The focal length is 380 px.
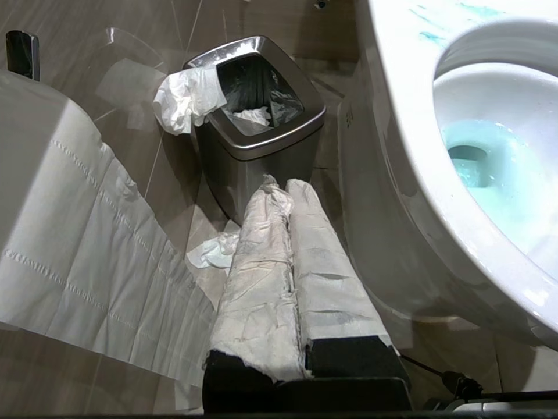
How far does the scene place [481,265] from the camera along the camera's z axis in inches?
13.81

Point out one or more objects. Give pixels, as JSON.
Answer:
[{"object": "steel bin", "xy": [257, 127]}]

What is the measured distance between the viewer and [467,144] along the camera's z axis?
0.644 meters

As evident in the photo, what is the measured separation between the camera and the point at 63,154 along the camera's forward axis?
16.5 centimetres

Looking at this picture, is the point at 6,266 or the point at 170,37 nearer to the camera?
the point at 6,266

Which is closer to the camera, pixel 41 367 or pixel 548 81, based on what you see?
pixel 41 367

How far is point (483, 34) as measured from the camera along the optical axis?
0.522 metres

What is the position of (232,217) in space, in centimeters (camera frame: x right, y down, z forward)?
(-9.8, 1.6, 77.3)

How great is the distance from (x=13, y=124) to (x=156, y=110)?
0.407 metres

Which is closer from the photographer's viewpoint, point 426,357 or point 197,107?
point 197,107

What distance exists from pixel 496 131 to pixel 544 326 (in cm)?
38.7

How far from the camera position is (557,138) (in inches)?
22.74

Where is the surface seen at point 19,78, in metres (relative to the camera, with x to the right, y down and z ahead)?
(-0.118, -0.059, 0.161)

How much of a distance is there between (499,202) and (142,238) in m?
0.540

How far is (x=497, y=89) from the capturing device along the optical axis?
59.0 centimetres

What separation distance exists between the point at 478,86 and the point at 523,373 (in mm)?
507

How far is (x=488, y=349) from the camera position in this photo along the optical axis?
2.358 ft

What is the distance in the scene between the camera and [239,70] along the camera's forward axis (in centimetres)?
68.2
